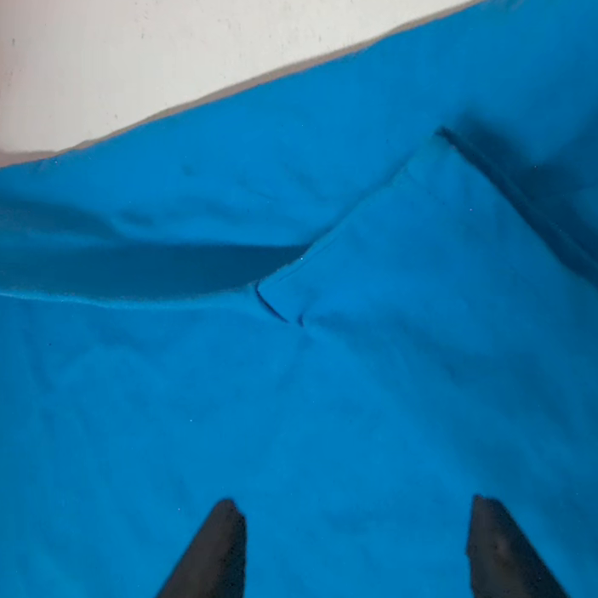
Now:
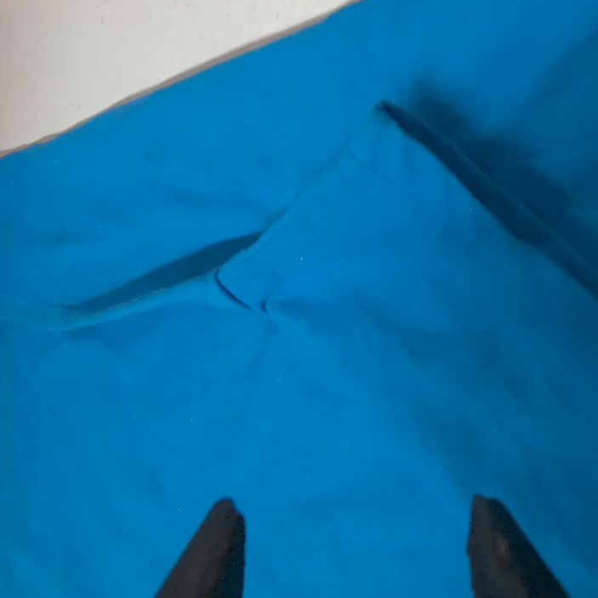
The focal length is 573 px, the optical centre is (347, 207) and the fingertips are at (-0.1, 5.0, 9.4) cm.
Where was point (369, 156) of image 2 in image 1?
[426, 179]
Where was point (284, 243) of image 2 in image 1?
[328, 259]
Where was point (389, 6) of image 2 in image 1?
[436, 37]
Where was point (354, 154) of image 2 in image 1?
[411, 175]
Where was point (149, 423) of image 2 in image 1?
[174, 427]
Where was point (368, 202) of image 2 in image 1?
[419, 222]
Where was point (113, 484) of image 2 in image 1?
[136, 485]
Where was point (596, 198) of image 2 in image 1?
out of view
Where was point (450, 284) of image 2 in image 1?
[492, 307]
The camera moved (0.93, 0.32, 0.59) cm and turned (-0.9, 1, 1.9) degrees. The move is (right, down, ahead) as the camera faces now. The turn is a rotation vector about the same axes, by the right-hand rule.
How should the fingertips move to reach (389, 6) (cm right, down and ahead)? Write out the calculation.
Same point in image 1: (436, 37)
Lens distortion: small
Corrected for the turn = (436, 37) rotated by (0.9, -1, -1.9) degrees = (420, 25)
Disparity in x = 420 - 389 = 31 px
Pixels from centre = 420 - 347 = 73 px
Depth = (focal length * move right - pixels from centre * move ahead) / disparity = (573 * 0.93 - 73 * 0.59) / 31 = (532.89 - 43.07) / 31 = 489.82 / 31 = 15.8 cm
Right of the camera: about 1.1 cm
Down from the camera: about -5.2 cm
From the fingertips = (right, down, depth) - fingertips = (1.1, -5.2, 15.8) - (-0.1, 5.0, 9.4) = (1.2, -10.2, 6.4) cm
Between the fingers? no
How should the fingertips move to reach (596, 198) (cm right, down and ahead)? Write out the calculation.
Same point in image 1: out of view, so can't triangulate
Depth: about 12.3 cm
Right of the camera = (x - centre x) * depth / focal length = (596 - 347) * 12.3 / 573 = 5.3 cm
Down from the camera = (y - centre y) * depth / focal length = (198 - 207) * 12.3 / 573 = -0.2 cm
From the fingertips = (right, down, depth) - fingertips = (5.3, -0.2, 12.3) - (-0.1, 5.0, 9.4) = (5.4, -5.2, 2.9) cm
Between the fingers? no
